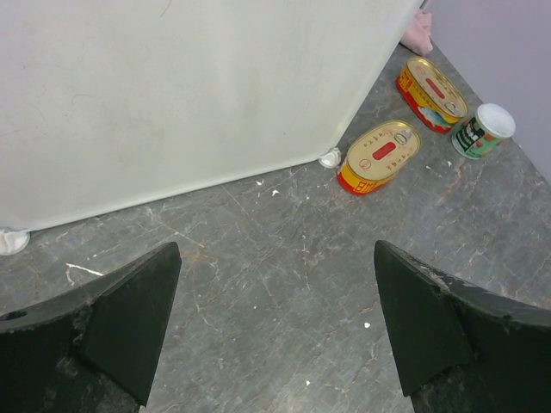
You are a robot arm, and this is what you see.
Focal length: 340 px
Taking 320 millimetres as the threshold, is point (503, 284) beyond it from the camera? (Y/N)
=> Y
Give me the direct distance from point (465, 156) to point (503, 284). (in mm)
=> Close to 225 millimetres.
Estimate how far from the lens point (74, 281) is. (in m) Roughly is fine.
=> I'd say 0.35 metres.
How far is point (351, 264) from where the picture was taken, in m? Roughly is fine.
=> I'd estimate 0.43 metres.
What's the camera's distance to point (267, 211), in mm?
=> It's 440 millimetres away.
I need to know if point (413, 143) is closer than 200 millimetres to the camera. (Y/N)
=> N
